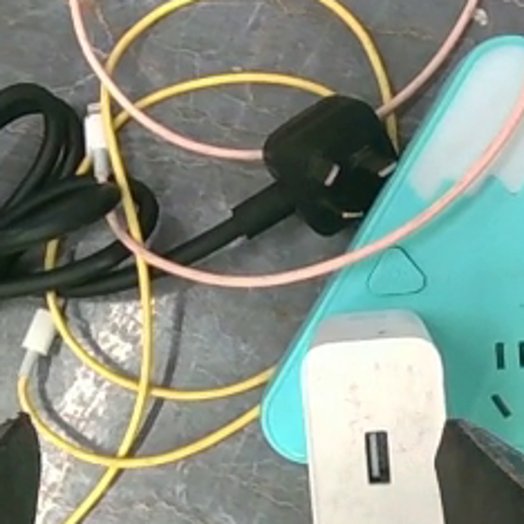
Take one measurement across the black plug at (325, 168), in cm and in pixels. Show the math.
Actual size ≈ 3.7 cm
Endpoints: (285, 195), (384, 130)
Size in the image = √((384 − 285)² + (195 − 130)²) = 118 px
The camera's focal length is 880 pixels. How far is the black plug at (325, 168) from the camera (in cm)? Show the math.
Distance from the camera = focal length × actual size ÷ size in the image = 880 × 3.7 ÷ 118 = 27.6 cm
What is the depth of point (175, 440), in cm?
29.1
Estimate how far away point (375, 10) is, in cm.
29.3
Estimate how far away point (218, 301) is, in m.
0.293
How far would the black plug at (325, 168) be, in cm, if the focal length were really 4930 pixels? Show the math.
Distance from the camera = focal length × actual size ÷ size in the image = 4930 × 3.7 ÷ 118 = 154.6 cm
